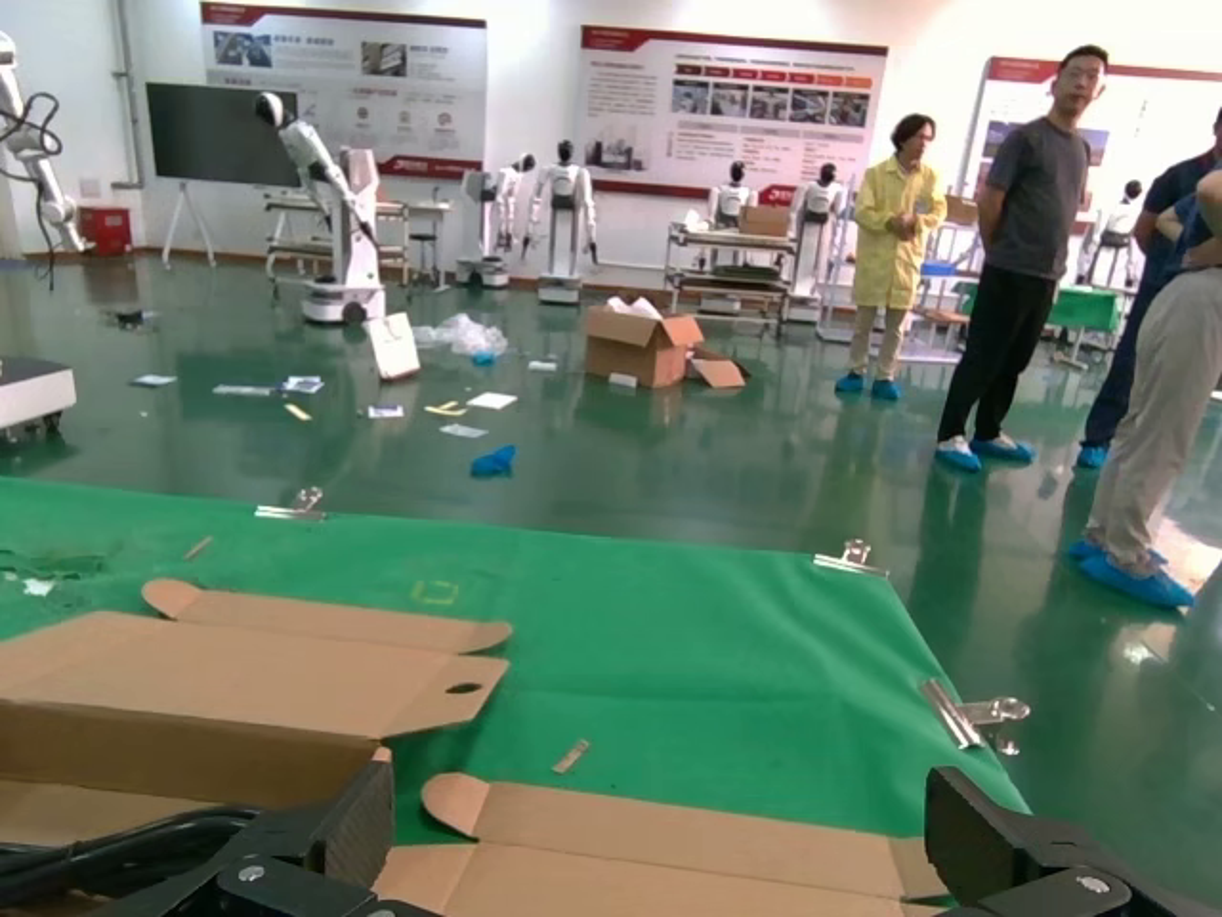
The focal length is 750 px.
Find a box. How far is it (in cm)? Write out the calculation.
Pixel: (642, 348)
Edges: (586, 343), (687, 353)
Apparent size = √((687 - 586)² + (353 - 343)²) = 101 px
Physical size ≈ 61.9 cm
Depth = focal length · physical size / apparent size = 750 · 61.9 / 101 = 459.7 cm
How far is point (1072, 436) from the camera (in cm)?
433.9
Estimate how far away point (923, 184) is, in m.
4.315
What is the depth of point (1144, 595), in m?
2.455
